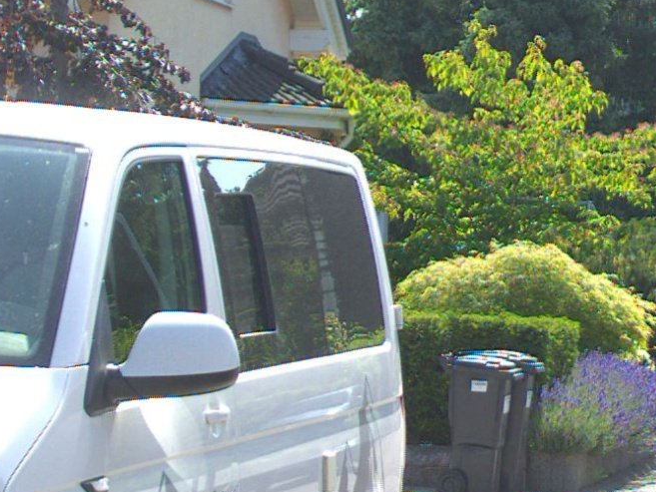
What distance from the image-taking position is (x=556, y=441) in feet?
76.5

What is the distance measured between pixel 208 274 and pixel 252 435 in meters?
0.57

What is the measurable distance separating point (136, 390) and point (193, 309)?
231 millimetres

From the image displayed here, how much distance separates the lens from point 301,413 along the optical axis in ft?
31.0

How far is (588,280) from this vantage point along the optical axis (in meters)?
27.9

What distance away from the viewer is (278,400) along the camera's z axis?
924cm

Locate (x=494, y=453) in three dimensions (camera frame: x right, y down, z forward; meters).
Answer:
(1.09, 1.35, 22.28)

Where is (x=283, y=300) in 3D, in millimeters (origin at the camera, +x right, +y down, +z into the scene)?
(-125, 154, 9569)

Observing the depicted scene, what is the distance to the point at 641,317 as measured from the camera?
2798cm

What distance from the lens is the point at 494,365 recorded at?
22.2 m

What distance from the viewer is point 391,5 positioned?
154ft

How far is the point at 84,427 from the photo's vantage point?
305 inches

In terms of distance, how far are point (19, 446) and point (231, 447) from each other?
1464 millimetres

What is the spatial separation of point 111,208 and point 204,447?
72 centimetres

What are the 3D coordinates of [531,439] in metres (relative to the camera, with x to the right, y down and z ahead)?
(1.34, 1.27, 22.45)

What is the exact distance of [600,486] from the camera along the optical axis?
2331 cm
